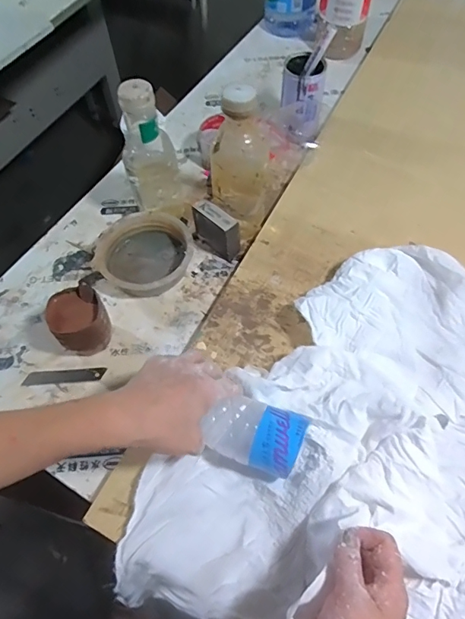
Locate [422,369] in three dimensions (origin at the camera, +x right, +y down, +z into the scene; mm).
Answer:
(217, 69, 509)

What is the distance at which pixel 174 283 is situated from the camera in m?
0.62

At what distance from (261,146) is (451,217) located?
1.023ft

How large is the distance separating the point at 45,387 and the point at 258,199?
365 mm

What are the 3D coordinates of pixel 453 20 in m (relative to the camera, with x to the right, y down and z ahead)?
(0.418, -0.548, 0.842)

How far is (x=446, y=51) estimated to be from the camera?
0.85 metres

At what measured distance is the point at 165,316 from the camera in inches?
23.38

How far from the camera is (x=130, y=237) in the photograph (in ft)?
2.12

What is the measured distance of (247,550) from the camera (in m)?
0.43

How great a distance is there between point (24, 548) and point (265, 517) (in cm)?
119.4

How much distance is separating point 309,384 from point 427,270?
22.6cm

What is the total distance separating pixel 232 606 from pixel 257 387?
20.4 cm

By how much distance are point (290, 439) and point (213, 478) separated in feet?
0.35

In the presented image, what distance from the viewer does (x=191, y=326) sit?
1.919ft

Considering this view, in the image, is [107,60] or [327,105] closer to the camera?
[327,105]

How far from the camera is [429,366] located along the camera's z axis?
20.19 inches

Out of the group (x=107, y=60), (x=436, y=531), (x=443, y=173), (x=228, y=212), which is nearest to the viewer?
(x=436, y=531)

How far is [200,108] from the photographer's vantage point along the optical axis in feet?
2.63

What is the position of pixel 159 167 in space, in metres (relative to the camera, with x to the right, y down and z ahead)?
(-0.099, -0.194, 0.605)

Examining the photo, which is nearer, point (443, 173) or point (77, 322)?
point (77, 322)

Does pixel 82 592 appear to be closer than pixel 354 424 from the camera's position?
No

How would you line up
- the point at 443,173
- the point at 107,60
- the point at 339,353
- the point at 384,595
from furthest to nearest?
the point at 107,60
the point at 443,173
the point at 339,353
the point at 384,595

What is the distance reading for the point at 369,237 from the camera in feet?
2.08
